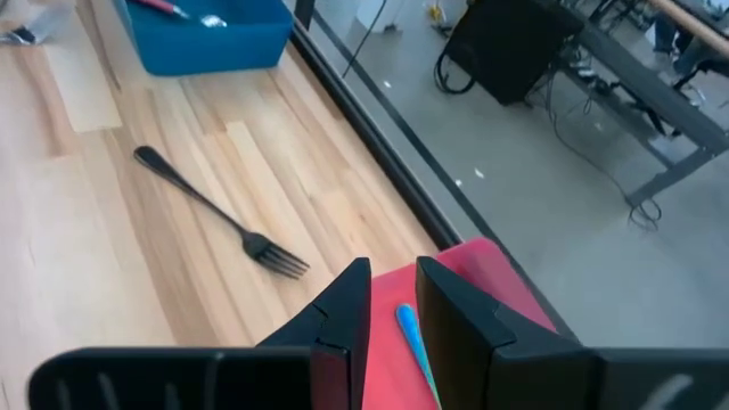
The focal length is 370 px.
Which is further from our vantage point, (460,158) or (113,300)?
(460,158)

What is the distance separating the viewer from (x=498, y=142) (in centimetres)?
209.2

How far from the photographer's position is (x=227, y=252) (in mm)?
337

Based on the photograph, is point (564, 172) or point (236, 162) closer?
point (236, 162)

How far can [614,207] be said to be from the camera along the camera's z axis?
83.46 inches

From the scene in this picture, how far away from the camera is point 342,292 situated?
0.080 metres

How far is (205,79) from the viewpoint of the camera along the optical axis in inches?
17.72

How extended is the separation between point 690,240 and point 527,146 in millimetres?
1133

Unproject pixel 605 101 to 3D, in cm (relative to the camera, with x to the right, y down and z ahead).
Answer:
(161.8, -69.5, 242.5)

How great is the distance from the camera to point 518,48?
2111 millimetres

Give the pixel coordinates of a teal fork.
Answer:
(416,344)

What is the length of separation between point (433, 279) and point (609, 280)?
6.747 ft

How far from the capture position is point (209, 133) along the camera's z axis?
40.5cm

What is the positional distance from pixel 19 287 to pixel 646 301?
2.230 meters

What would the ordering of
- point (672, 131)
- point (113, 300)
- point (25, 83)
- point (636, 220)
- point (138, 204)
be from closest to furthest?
point (113, 300)
point (138, 204)
point (25, 83)
point (636, 220)
point (672, 131)

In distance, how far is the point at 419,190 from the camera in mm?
442

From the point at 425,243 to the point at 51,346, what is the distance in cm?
33.8

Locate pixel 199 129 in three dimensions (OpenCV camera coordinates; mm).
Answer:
(-178, -85, 405)
